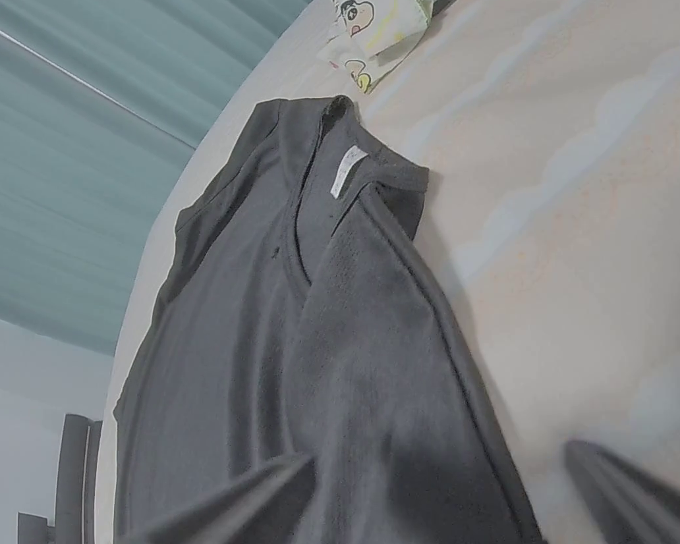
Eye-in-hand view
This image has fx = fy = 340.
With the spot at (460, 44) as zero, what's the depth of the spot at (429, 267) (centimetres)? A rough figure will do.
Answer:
approximately -5 cm
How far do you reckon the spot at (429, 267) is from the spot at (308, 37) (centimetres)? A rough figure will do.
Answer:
approximately 62 cm
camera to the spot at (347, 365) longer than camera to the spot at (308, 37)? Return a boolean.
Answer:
false
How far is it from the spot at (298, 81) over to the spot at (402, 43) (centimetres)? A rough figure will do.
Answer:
approximately 25 cm
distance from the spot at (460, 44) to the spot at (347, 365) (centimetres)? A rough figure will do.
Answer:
approximately 19 cm
